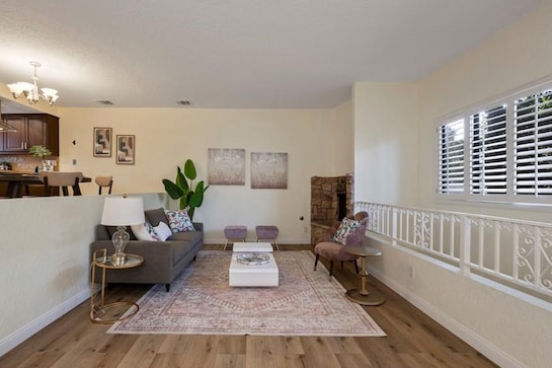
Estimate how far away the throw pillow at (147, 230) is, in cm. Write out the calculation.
Edge pixels: (130, 227), (160, 240)
Physical size ~ 40.1 cm
Apparent size = sqrt((160 - 130)**2 + (240 - 227)**2) = 33 px
Focal length ~ 240 px
Distance from the camera = focal length * physical size / apparent size = 240 * 40.1 / 33 = 291.6 cm
